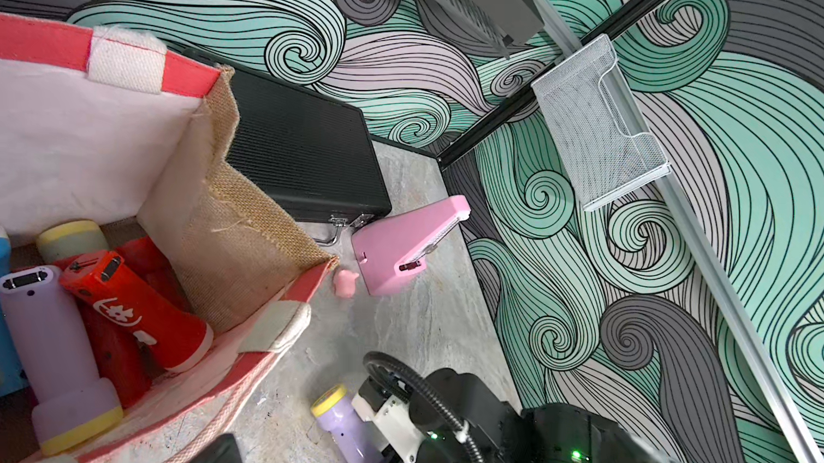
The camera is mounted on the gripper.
[request] Which of left or right would make the claim 'the red flashlight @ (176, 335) isn't on the gripper's ___' a lie, judging by the camera view?
[reply] left
[request] To push the red flashlight off the nearer of the photo's left and right edges, which side of it do I poke, right or left?
[reply] right
[request] Suppose the photo fades out column by column, beginning on the right. Is the bag @ (60, 122) gone before the middle of the picture?
[reply] no
